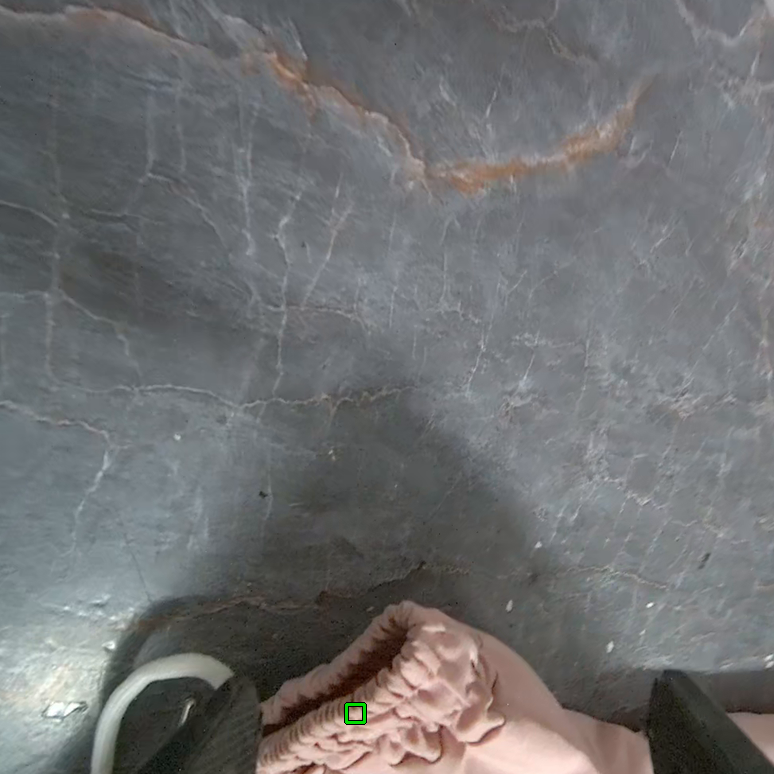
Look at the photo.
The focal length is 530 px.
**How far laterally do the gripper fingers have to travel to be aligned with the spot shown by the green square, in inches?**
left by 1.0

